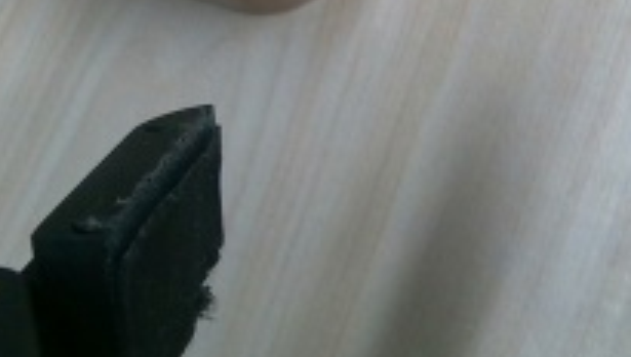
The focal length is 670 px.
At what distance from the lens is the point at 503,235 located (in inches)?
5.86

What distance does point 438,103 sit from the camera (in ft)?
0.499

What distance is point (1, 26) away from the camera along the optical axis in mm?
166

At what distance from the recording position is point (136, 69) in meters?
0.161

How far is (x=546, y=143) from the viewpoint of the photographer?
148 mm

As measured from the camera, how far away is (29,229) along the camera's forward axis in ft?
0.532

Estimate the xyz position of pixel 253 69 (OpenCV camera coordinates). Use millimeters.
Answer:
(-14, -26, 158)

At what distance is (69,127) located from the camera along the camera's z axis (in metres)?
0.163

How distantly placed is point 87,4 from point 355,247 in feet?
0.284

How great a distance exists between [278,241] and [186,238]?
6.8 cm

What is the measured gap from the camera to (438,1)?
0.502 ft

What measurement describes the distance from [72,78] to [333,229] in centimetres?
7.2

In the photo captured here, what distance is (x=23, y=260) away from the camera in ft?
0.529

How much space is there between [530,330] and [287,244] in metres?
0.057

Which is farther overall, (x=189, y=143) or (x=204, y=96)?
(x=204, y=96)

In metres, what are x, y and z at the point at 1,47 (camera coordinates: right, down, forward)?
(-0.075, -0.032, 0.166)

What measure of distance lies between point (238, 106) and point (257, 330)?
0.167 feet

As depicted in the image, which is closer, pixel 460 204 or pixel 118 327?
pixel 118 327

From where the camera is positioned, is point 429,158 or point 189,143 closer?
point 189,143

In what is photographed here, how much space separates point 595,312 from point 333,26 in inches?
3.46

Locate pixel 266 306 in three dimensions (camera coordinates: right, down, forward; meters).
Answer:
(-0.010, 0.028, 0.155)
